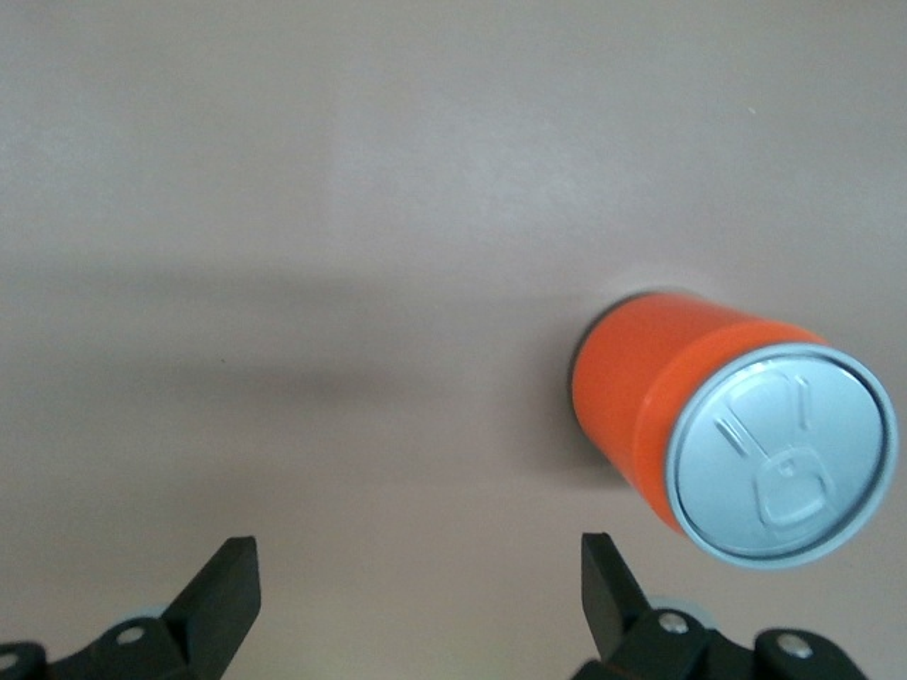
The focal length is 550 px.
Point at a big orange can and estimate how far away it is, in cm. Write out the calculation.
Pixel: (754, 432)
Opposite edges: (666, 521), (794, 326)
Size in the image = sqrt((794 - 666)^2 + (521 - 326)^2) = 233 px
Physical size: about 16.0 cm
Depth = focal length * physical size / size in the image = 550 * 16.0 / 233 = 37.8 cm
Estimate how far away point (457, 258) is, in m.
0.523
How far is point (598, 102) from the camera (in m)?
0.502
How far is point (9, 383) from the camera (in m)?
0.517
